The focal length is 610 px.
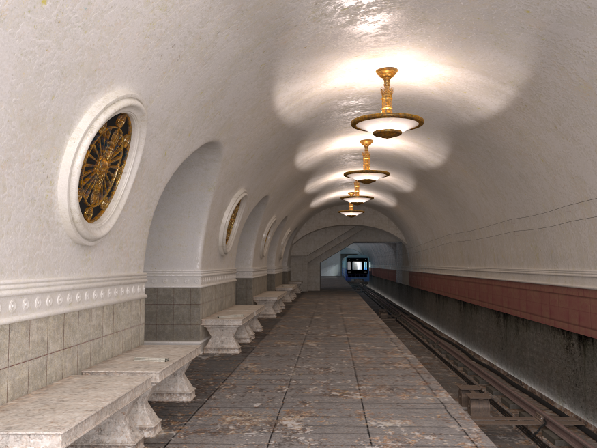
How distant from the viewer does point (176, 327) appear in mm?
8962

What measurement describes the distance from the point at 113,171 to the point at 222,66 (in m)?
1.54

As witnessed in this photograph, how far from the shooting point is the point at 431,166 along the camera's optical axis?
553 inches

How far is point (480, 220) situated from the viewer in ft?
44.9

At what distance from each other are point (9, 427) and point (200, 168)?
18.5ft

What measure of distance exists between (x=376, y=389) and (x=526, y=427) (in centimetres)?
365

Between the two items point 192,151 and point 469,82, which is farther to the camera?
point 469,82

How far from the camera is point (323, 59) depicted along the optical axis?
24.5ft

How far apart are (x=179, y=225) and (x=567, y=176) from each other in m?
5.59

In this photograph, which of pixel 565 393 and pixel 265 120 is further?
pixel 565 393

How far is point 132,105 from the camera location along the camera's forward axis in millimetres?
4570

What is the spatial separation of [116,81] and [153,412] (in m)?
2.57

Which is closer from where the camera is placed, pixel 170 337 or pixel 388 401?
pixel 388 401

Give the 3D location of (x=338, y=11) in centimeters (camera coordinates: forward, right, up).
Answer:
(617, 41, 217)

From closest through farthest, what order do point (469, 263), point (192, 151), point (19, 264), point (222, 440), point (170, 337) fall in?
point (19, 264) → point (222, 440) → point (192, 151) → point (170, 337) → point (469, 263)

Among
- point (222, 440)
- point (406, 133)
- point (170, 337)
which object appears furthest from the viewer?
point (406, 133)

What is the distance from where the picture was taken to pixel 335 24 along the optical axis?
255 inches

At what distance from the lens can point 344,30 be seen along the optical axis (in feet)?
22.1

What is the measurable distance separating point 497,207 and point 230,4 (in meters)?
8.57

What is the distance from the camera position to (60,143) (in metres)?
4.02

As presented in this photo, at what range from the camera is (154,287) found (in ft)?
29.6

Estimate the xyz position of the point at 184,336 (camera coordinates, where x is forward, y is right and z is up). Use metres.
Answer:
(8.95, -1.67, -1.65)

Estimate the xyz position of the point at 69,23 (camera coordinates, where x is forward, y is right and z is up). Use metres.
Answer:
(3.51, -1.32, 1.15)
